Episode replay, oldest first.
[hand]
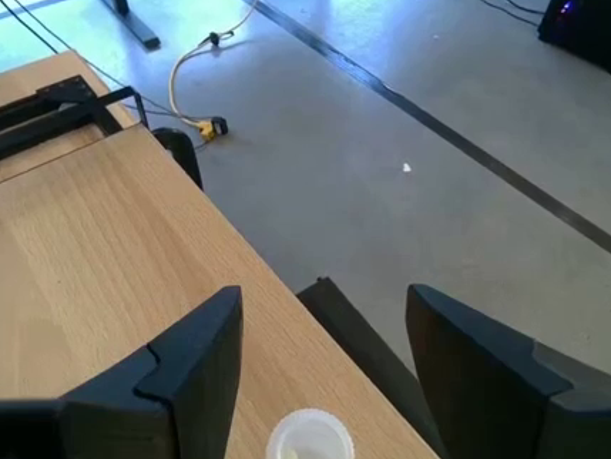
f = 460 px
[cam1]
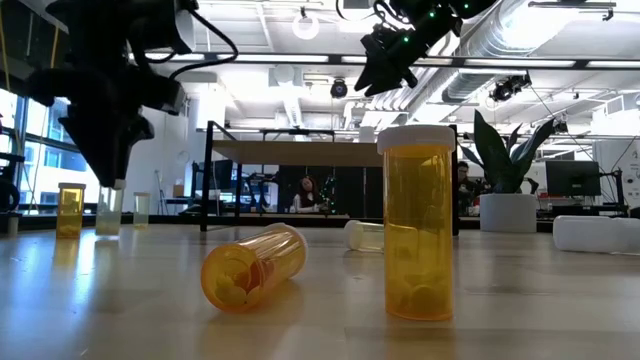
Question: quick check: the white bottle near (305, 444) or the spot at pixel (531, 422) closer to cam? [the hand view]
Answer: The spot at pixel (531, 422)

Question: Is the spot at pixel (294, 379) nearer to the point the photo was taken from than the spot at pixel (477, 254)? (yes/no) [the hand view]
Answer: Yes

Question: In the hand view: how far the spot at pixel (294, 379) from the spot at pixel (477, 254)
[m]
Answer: 1.4 metres

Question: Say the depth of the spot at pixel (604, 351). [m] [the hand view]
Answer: 1.4 metres

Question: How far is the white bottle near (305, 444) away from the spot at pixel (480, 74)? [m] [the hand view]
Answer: 2.4 metres

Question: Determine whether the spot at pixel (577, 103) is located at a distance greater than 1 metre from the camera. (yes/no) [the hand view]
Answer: Yes

